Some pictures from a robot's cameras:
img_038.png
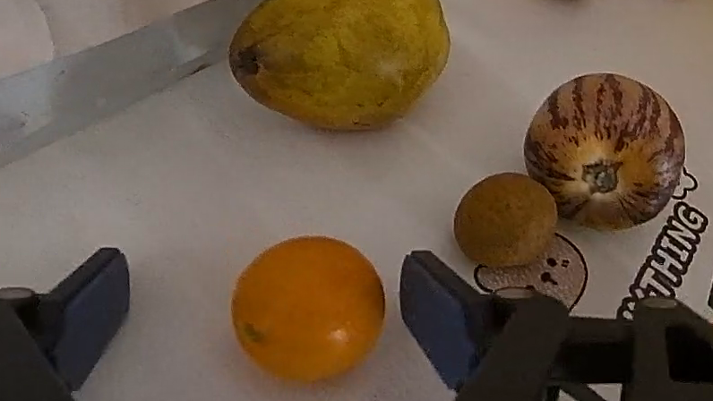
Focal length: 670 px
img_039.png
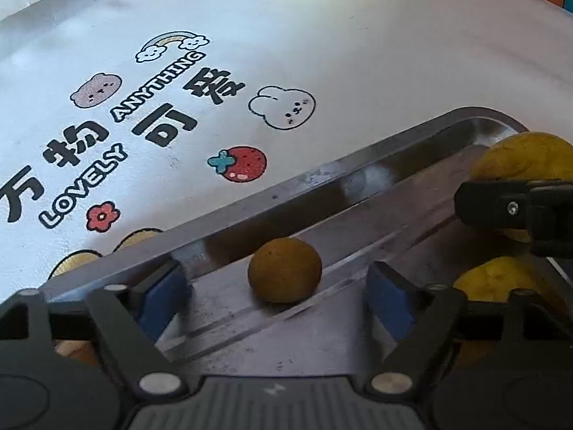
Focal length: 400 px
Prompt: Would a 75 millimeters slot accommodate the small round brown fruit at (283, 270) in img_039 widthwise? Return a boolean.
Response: true

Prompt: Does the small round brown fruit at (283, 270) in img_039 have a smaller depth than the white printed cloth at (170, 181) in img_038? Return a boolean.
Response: true

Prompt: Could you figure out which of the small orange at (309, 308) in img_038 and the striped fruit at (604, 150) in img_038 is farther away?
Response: the striped fruit

